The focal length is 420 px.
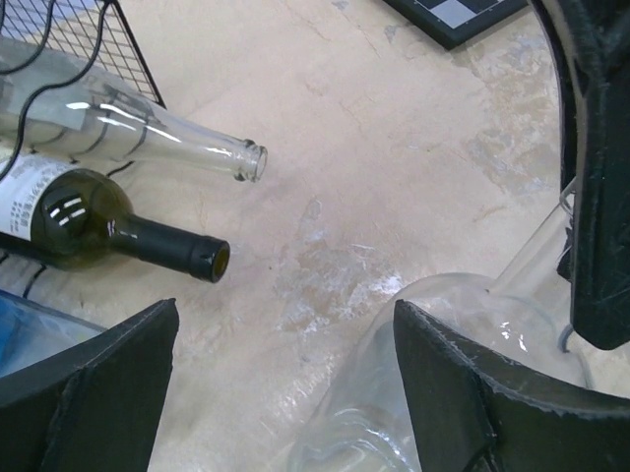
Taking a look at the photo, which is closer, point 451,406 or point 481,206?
point 451,406

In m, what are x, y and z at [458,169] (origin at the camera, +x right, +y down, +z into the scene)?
(0.129, -0.060, 0.383)

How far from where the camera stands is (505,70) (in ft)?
1.447

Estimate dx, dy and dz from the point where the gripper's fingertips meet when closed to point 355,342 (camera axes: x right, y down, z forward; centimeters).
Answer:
(4.0, 5.3, 16.2)

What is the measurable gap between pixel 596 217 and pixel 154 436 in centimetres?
13.6

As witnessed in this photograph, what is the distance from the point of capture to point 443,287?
0.328 m

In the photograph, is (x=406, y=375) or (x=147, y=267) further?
(x=147, y=267)

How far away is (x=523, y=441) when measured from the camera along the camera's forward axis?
2.63 inches

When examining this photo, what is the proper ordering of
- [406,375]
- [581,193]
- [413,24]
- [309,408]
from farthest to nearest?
[413,24] > [309,408] > [406,375] > [581,193]

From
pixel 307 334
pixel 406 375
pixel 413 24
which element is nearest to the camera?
pixel 406 375

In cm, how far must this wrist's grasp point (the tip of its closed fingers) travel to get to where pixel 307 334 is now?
17.1

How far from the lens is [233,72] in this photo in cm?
43.6

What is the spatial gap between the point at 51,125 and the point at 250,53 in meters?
0.218

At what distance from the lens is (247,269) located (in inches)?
13.20

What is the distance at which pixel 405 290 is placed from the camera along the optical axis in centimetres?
32.9

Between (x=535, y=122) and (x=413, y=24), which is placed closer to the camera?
(x=535, y=122)

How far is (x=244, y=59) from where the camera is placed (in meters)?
0.445

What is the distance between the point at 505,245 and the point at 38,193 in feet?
1.130

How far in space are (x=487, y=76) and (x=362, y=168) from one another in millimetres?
179

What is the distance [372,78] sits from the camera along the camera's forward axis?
17.10 inches

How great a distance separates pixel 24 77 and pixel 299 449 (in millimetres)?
313

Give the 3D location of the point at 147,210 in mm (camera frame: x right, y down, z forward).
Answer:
(-144, -21, 359)

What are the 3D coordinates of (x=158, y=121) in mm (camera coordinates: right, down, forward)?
(-120, -88, 323)

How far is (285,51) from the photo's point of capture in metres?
0.451

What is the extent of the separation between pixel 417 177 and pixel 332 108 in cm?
11.0

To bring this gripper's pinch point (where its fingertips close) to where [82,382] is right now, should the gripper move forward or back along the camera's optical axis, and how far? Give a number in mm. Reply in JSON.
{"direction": "back", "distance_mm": 66}

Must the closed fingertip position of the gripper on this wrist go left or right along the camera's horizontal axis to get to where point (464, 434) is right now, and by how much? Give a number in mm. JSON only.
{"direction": "right", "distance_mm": 42}
